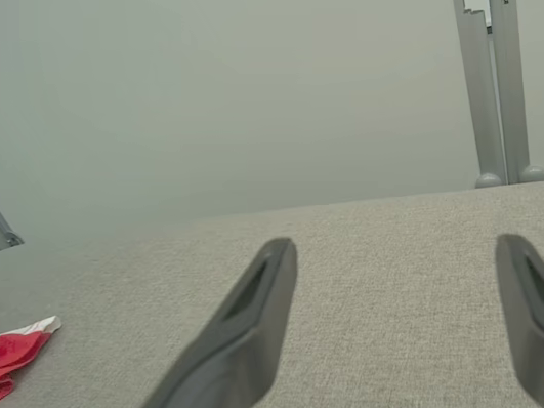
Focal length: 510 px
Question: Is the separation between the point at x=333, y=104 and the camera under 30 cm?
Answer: No

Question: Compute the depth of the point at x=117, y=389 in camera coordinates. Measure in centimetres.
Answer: 33.4 cm

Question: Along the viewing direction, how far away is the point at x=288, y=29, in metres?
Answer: 0.729 m

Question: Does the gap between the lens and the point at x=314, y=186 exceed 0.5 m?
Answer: Yes

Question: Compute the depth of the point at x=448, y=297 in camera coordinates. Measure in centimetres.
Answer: 29.4 cm

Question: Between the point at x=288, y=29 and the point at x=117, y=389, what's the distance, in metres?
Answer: 0.549 m

